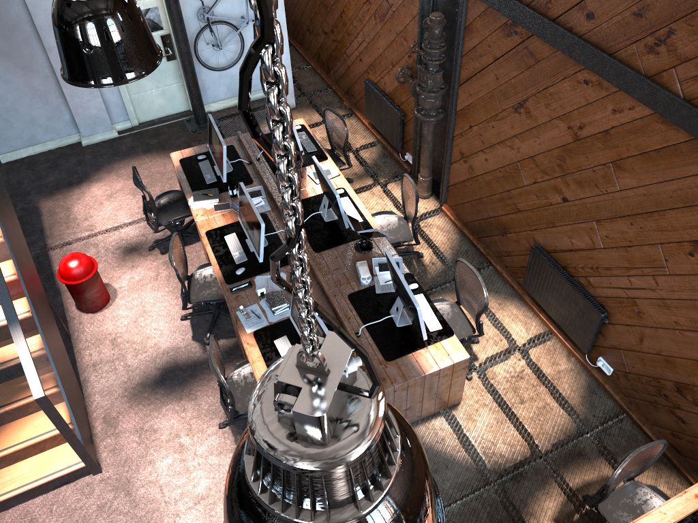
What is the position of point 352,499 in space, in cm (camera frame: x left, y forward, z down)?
(-1, 89, 35)

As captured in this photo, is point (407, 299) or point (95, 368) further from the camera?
point (95, 368)

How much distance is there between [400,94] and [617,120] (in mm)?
3583

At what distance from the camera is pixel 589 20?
14.6 feet

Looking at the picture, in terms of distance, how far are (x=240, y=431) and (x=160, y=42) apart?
5773 mm

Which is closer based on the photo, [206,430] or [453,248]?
[206,430]

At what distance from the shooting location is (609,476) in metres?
5.18

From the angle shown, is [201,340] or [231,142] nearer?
[201,340]

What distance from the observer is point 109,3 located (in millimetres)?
2419

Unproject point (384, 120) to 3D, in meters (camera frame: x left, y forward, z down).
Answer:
(-0.48, 8.18, -1.91)

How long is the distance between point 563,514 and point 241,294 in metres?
3.39

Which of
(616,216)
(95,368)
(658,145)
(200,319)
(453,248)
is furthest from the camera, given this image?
(453,248)

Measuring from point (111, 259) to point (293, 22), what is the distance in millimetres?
5592

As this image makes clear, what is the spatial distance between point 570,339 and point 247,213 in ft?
11.3

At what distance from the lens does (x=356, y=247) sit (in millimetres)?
6115

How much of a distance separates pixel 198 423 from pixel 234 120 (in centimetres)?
509

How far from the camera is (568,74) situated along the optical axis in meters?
4.85

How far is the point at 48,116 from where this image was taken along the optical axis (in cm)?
853

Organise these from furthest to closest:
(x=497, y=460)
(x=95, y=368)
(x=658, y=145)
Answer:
(x=95, y=368) > (x=497, y=460) > (x=658, y=145)

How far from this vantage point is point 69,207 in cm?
788

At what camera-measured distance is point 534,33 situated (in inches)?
196

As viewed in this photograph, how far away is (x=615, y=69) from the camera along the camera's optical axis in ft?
14.2

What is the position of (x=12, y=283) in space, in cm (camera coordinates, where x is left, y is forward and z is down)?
(270, 484, 18)
